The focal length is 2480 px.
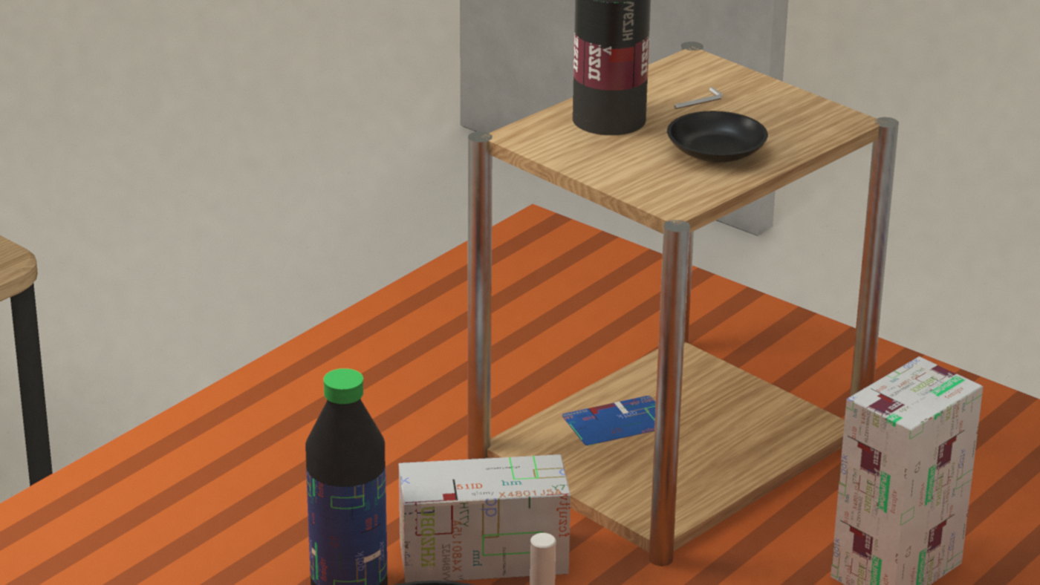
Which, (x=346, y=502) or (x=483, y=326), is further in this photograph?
(x=483, y=326)

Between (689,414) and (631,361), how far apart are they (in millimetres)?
120

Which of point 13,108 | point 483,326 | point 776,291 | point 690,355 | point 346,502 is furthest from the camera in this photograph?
point 13,108

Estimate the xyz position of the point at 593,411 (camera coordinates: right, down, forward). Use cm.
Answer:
(6.4, 10.5, 217.5)

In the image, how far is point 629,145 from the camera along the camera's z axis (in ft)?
6.469

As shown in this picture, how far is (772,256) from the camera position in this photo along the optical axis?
12.369 feet

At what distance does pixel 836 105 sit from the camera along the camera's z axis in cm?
204.2

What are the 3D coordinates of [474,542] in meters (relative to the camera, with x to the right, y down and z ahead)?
(-0.036, 0.198, 1.961)

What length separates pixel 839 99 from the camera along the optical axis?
4.262 m

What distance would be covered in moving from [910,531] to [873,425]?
9.6 centimetres

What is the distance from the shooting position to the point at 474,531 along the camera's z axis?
76.98 inches

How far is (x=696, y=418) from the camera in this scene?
2.168 meters

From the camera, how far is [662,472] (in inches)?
76.91

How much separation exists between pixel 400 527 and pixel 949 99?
246.9 cm

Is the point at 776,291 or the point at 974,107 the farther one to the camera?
the point at 974,107

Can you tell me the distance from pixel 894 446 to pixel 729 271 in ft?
6.073

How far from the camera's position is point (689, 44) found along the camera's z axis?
2146 millimetres
